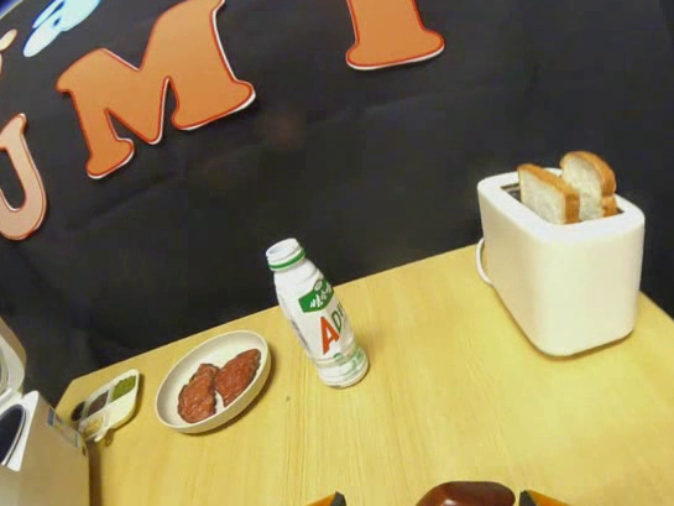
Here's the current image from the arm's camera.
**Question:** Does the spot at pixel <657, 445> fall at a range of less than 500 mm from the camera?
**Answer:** Yep

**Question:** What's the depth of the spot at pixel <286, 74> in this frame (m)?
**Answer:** I'd estimate 0.600 m.

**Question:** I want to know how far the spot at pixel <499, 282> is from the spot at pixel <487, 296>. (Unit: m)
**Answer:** Estimated: 0.052 m.

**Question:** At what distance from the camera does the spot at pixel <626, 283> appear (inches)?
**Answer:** About 11.6 in.

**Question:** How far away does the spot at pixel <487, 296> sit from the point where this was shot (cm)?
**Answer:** About 51.5 cm.

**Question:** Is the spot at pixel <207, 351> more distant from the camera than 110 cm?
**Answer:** Nope

